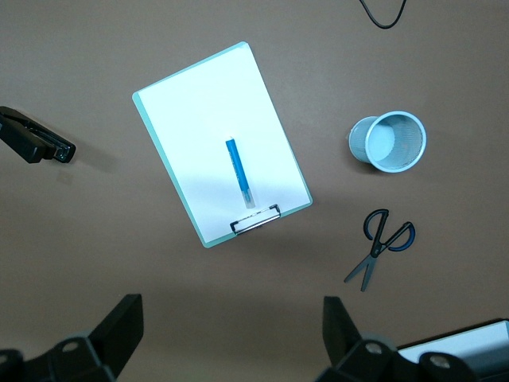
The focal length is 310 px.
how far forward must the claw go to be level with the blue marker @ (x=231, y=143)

39.0 cm

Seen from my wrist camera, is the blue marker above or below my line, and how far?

10.0 cm up

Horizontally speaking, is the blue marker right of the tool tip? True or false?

false

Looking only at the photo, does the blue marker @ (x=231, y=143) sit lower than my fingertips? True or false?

false

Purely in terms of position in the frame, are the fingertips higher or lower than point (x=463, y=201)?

lower

